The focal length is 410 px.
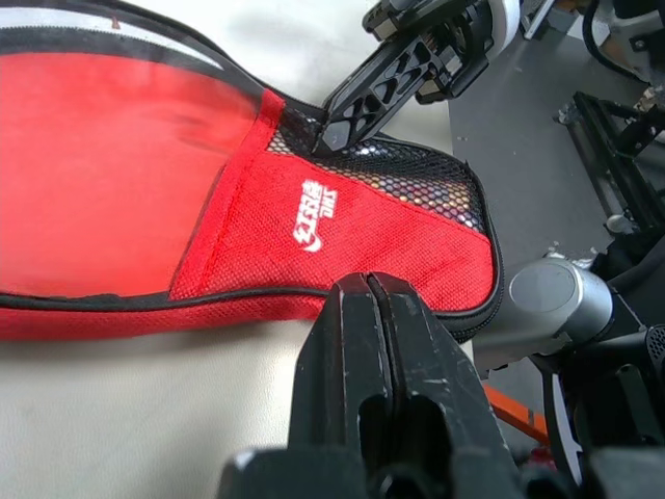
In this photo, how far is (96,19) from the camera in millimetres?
195

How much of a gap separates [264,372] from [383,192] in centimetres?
9.5

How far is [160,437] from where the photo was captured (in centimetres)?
12.7

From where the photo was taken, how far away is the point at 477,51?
0.198 metres

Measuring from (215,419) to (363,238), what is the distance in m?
0.085

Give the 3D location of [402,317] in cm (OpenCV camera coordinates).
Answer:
(1.2, 1.2, 7.2)

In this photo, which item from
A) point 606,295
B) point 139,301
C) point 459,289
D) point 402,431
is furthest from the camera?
point 606,295

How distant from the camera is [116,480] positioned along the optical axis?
0.386 feet

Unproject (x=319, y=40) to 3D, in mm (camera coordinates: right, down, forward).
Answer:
(-9, -157, 302)

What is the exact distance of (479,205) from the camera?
20.5 cm

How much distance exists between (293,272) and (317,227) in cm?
2.5

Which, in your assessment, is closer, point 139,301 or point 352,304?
point 352,304

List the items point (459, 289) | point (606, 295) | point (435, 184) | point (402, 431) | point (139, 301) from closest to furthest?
point (402, 431) < point (139, 301) < point (459, 289) < point (435, 184) < point (606, 295)

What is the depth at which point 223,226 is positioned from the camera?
15.1 cm

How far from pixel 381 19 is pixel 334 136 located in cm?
6.0

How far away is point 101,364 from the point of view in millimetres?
133

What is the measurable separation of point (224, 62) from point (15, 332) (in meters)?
0.158

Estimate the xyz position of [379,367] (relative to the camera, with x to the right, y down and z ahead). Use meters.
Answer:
(0.007, 0.018, 0.063)

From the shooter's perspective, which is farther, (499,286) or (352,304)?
(499,286)

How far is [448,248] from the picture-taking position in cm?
17.8

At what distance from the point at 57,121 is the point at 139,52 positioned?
0.184 ft

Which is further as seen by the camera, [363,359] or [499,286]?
[499,286]

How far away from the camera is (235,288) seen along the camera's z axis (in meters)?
0.138
